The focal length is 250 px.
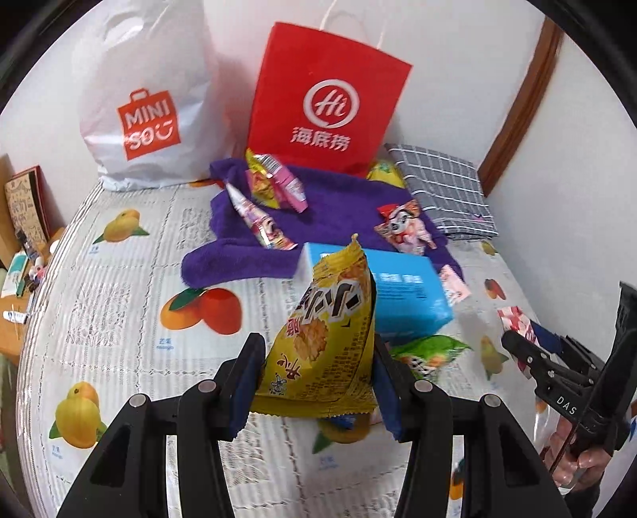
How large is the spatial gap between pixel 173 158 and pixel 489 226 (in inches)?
27.83

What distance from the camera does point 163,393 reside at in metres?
0.158

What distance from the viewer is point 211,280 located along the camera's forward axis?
0.233m

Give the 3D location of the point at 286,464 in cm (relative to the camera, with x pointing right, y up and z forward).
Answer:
(-2.2, -14.6, 14.9)

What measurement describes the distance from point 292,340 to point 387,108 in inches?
15.83

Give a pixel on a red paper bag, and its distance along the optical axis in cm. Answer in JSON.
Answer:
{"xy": [327, 104], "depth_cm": 30.5}

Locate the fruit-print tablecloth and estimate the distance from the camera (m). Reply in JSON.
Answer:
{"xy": [120, 287], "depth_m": 0.200}

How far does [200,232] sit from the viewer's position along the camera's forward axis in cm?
27.6

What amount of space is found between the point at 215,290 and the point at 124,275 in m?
0.113

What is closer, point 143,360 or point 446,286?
point 143,360

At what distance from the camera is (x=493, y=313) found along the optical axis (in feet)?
1.116

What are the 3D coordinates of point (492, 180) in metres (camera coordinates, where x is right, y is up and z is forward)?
(0.568, 0.307, 0.583)

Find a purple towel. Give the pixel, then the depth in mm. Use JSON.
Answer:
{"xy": [339, 215], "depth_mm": 374}

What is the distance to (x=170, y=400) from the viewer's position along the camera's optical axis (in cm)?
7.0

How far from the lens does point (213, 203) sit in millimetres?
282

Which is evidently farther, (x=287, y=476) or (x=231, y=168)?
(x=231, y=168)

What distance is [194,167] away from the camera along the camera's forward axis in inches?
12.41

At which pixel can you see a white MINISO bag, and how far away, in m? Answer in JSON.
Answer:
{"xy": [143, 120], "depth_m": 0.222}

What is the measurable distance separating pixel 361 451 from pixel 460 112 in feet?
2.377

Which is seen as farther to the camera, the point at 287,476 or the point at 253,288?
the point at 253,288

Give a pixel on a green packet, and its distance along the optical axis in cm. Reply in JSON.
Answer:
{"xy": [430, 355], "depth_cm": 20.8}

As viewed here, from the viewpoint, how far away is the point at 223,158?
34.2 cm

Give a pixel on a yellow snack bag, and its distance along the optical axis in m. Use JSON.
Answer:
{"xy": [331, 339], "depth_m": 0.087}
